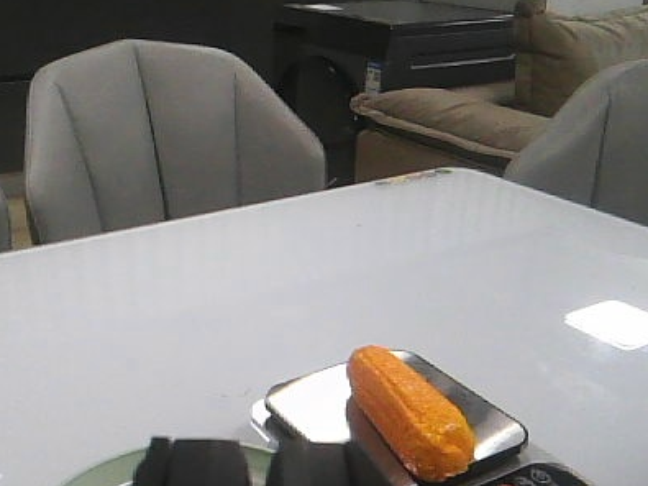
For the corn, the width is 4.6cm.
The depth of the corn is 47.4cm.
